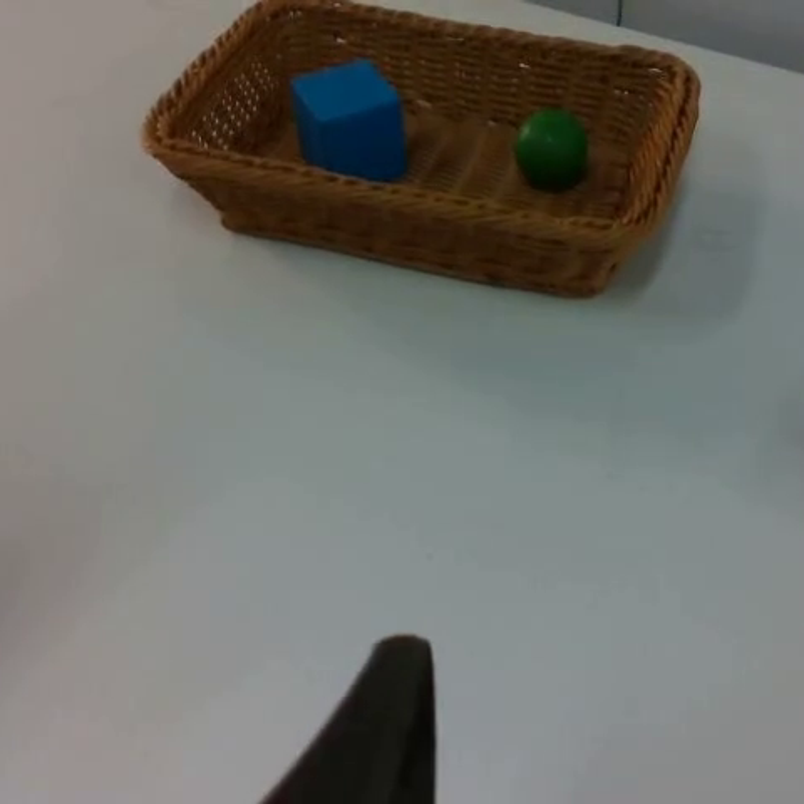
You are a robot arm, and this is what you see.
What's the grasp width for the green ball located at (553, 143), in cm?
4.1 centimeters
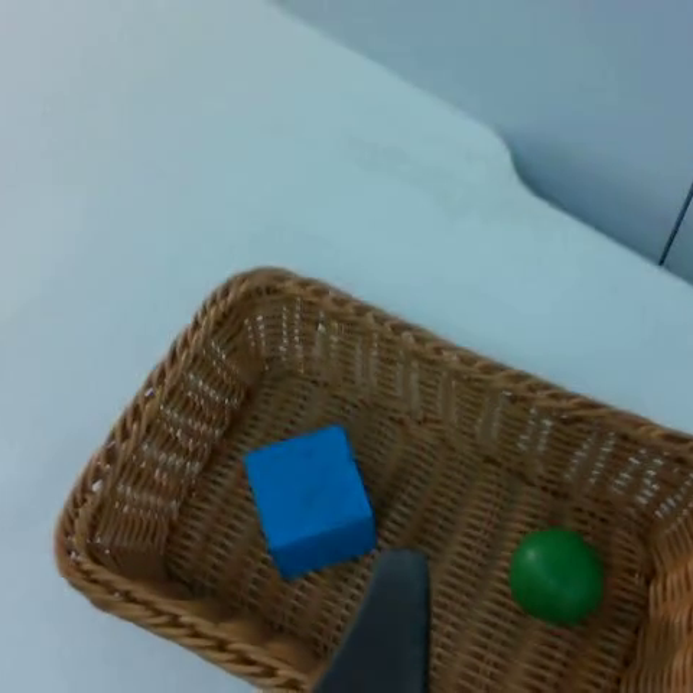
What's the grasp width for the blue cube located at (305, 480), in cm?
4.9 centimeters
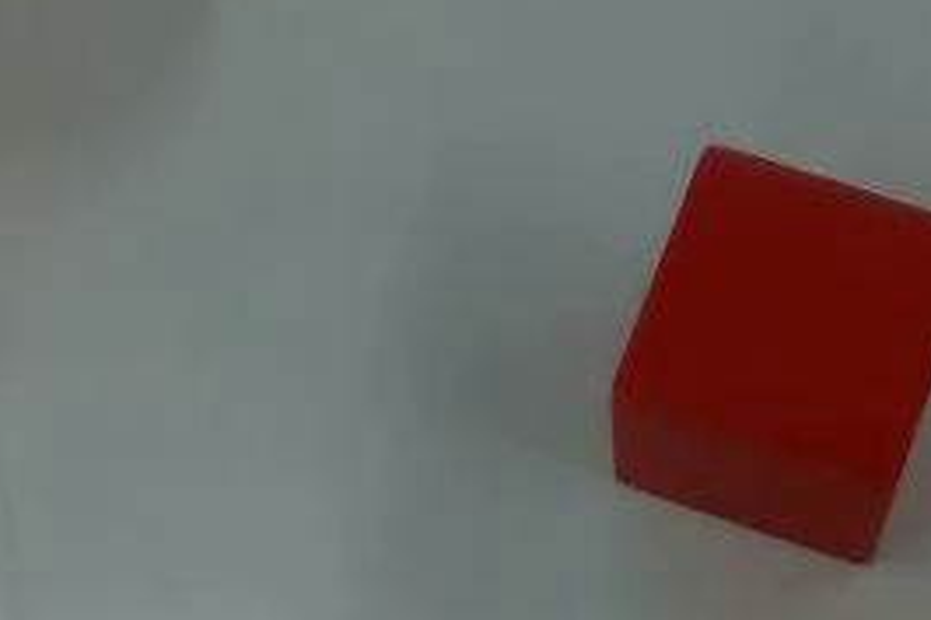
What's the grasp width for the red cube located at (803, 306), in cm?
4.7 centimeters
